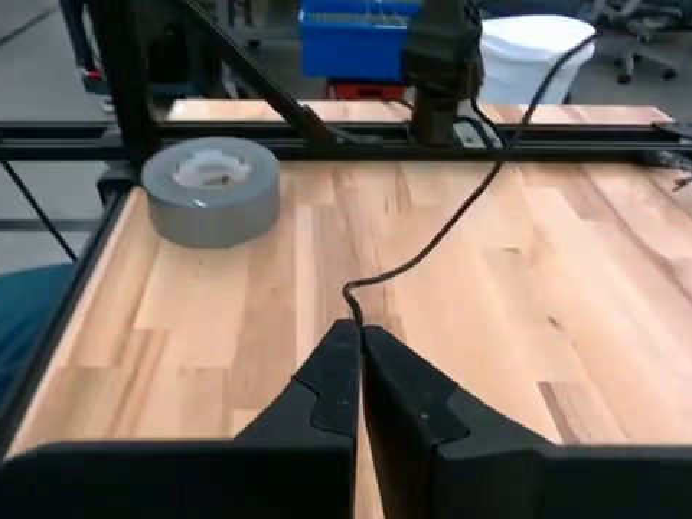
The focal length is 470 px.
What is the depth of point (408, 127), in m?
0.599
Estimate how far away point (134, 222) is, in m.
0.475
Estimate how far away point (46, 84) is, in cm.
256.4
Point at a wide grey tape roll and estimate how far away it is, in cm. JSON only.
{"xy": [201, 221], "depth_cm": 42.7}
